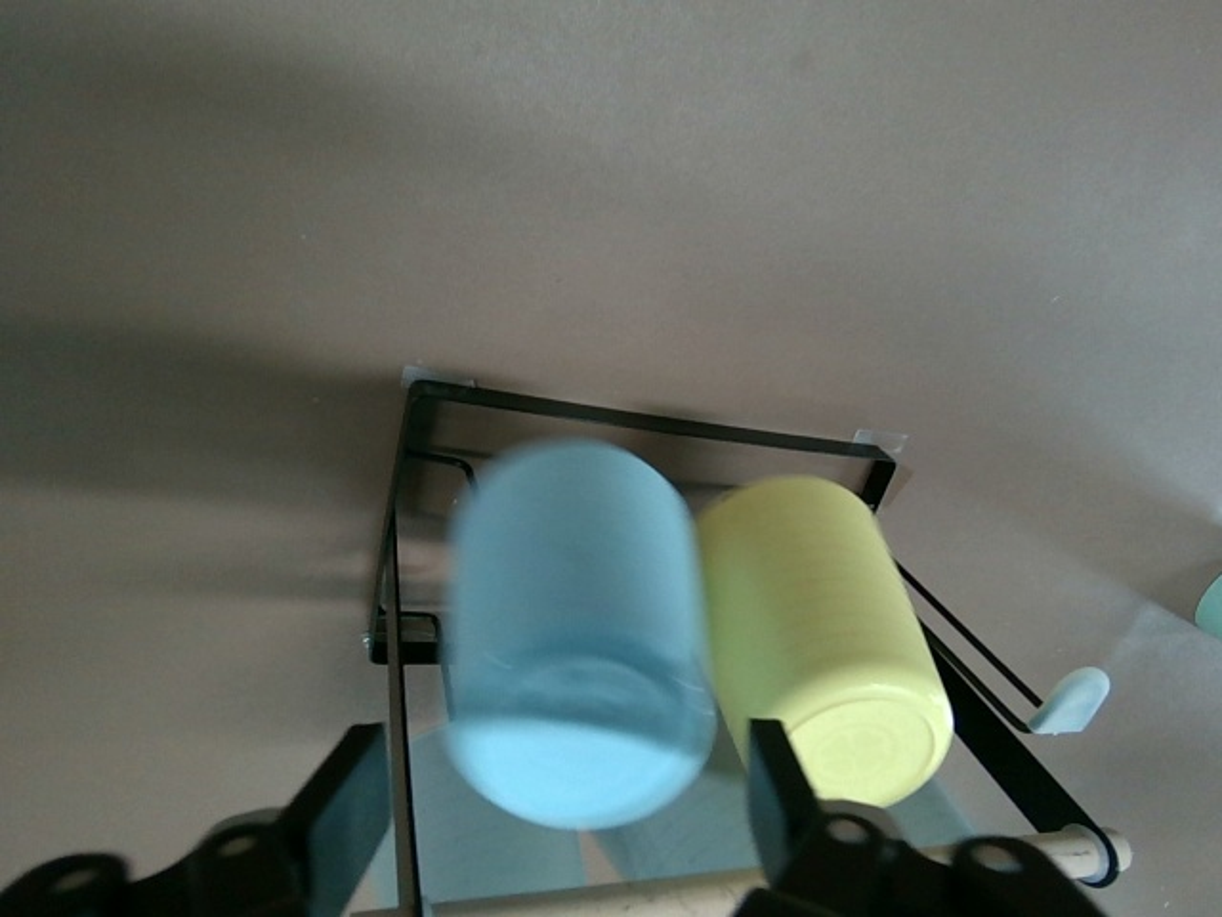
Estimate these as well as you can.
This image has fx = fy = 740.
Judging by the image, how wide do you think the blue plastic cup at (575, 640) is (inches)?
2.4 in
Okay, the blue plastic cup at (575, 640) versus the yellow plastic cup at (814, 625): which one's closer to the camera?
the blue plastic cup
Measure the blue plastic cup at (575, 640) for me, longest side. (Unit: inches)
3.8 in
